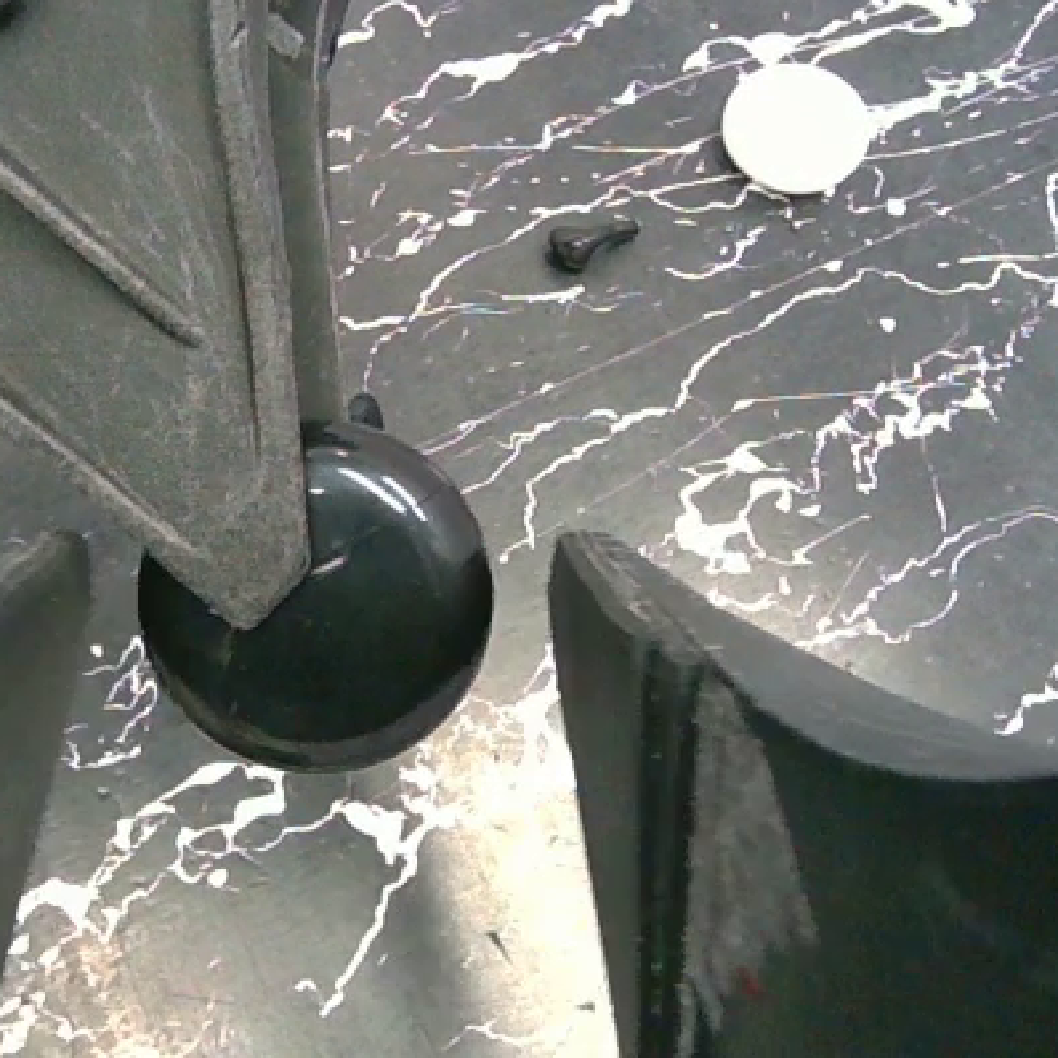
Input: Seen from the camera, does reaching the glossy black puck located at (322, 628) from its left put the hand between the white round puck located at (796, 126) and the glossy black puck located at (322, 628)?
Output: No.
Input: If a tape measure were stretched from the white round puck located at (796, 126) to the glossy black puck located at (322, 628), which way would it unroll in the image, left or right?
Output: Left.
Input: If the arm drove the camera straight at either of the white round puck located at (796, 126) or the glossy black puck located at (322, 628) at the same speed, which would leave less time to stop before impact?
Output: The glossy black puck.
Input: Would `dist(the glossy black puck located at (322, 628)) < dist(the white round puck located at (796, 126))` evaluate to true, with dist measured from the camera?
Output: Yes.
